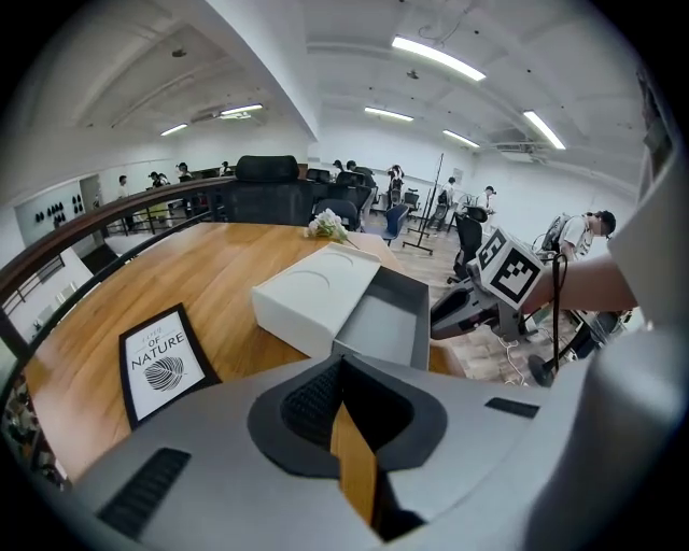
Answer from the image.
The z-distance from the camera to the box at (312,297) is 9.0 in.
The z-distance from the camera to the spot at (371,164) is 165.3 in.
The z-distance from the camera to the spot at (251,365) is 7.7 in.
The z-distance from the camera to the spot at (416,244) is 119.0 in.
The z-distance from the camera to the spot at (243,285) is 13.4 in.
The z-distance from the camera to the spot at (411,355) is 9.3 in.
